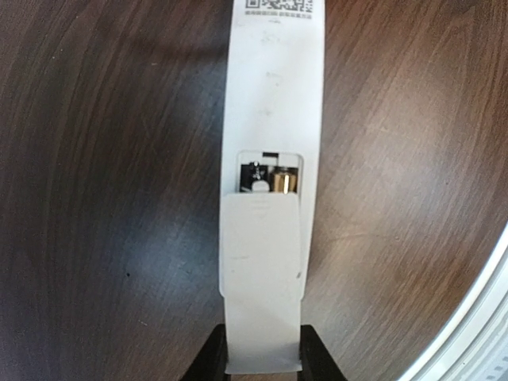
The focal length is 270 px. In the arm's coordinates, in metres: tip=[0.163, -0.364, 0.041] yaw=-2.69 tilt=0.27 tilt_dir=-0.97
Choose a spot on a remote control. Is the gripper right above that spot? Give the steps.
Remote control: pixel (274, 95)
Going straight down, the gripper lands at: (263, 337)
Error right in the picture ≈ 0.003 m
Error up in the picture ≈ 0.089 m
Picture right, in the arm's axes = (cos(yaw), sin(yaw)) = (cos(-2.69), sin(-2.69)) = (-0.900, -0.436)
Picture up, in the arm's axes = (-sin(yaw), cos(yaw)) = (0.436, -0.900)
Move = error right × picture right + error up × picture up = 0.003 × (-0.900, -0.436) + 0.089 × (0.436, -0.900) = (0.036, -0.081) m
Goal = tip + move = (0.163, -0.364) + (0.036, -0.081) = (0.199, -0.445) m
Distance to move = √(0.036² + (-0.081)²) = 0.089 m
Lined up (within 0.02 m)? 0.089 ≥ 0.02, so no
